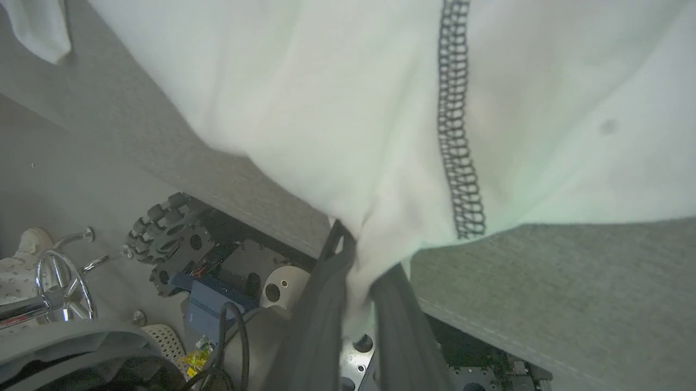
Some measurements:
How long would a straight line from the spot at x=188, y=235 to the spot at x=193, y=238 be? (in metres) Digits only.
0.027
Please report the distance between the lens and the spot at x=188, y=235. (in metres) Digits only.
0.510
Please tell me the depth of the spot at x=193, y=238 as seen from the camera. (in metres) Digits only.
0.492
